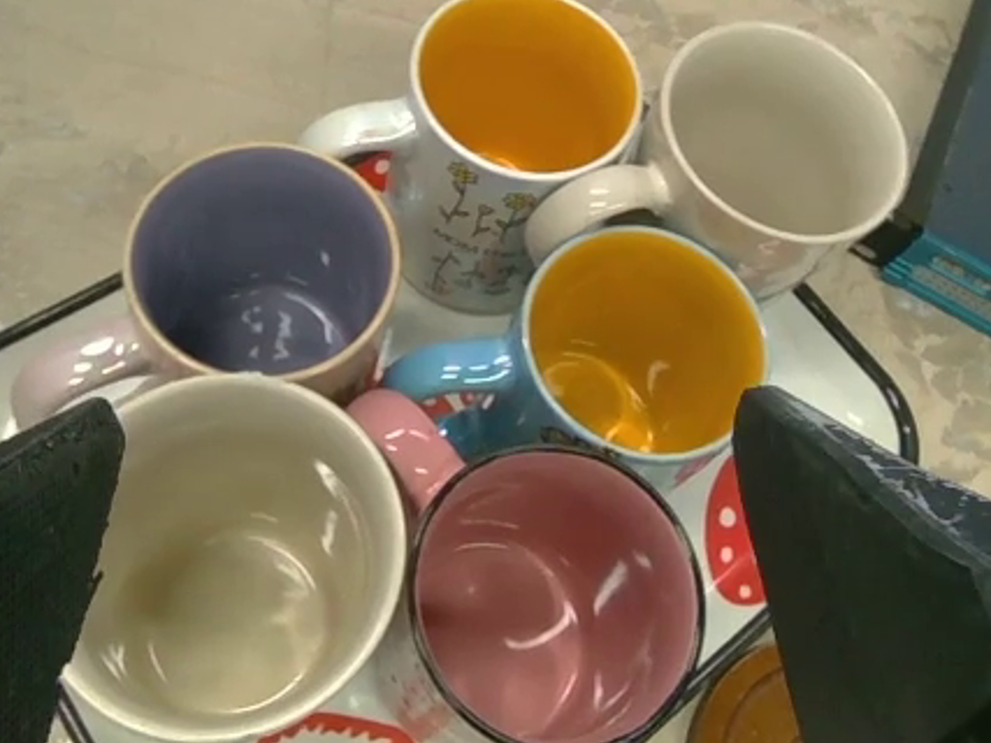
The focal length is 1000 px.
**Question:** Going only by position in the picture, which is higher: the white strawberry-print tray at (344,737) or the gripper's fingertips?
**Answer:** The gripper's fingertips

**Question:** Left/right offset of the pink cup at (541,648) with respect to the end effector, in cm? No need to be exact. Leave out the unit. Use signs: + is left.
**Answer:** -3

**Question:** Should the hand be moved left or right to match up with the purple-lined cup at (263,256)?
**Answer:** left

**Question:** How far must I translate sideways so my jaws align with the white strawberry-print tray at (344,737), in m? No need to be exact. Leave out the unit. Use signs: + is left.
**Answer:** 0.04

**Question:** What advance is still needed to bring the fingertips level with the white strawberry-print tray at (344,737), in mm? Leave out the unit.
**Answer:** 28

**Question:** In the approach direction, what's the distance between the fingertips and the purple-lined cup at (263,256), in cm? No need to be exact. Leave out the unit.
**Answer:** 18

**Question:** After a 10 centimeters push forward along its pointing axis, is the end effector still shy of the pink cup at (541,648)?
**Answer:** Nope

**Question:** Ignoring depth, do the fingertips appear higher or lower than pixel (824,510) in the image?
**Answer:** Higher

